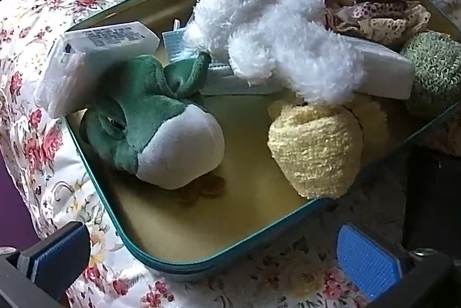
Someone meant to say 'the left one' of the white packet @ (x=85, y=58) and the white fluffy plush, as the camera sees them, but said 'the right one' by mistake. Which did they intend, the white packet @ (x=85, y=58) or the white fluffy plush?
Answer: the white packet
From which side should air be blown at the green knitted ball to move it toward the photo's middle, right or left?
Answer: right
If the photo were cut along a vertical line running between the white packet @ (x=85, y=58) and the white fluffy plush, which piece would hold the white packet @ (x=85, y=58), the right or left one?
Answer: left
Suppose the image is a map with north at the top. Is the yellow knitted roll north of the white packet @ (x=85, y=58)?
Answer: no
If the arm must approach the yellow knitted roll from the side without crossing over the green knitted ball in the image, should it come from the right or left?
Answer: left
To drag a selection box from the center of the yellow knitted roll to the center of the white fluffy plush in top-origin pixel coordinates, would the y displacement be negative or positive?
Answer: negative
